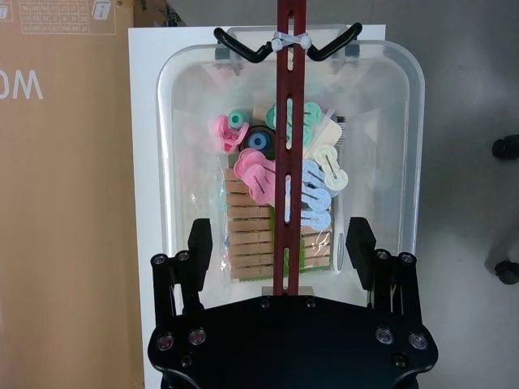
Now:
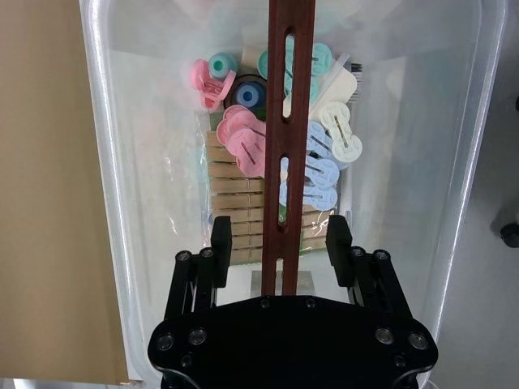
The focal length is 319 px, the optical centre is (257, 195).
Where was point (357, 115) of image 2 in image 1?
[343, 155]
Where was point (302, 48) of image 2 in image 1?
[298, 105]
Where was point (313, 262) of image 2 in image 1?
[313, 280]
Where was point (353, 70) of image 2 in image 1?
[338, 121]
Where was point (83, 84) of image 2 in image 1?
[125, 135]
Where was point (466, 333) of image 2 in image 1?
[477, 378]
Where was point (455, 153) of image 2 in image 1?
[407, 173]
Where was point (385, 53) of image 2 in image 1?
[361, 108]
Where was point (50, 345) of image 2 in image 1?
[73, 370]
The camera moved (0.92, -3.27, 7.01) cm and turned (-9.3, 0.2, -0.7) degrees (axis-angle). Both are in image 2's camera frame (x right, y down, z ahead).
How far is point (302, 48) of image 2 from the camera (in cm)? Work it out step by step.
Match in image 1: (298, 105)
Lens distortion: small
Without the rotation = (298, 105) rotated by (9.3, -0.2, 0.7) degrees = (301, 46)
Parallax in y = 46 − 48 = -2 px, too small to triangulate
Depth by eye ≈ 14.5 cm
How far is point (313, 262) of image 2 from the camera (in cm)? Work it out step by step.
Match in image 1: (313, 280)
Lens distortion: small
Without the rotation = (313, 280) rotated by (9.3, -0.2, 0.7) degrees = (310, 227)
Parallax in y = 227 − 262 = -35 px
Pixels from centre = 227 − 195 = 32 px
Depth = (focal length × move down − pixels from centre × move ahead) ÷ parallax = (319 × (-3.27) − 32 × 7.01) ÷ (-35) = (-1043.13 − 224.32) ÷ (-35) = -1267.45 ÷ (-35) = 36.2 cm
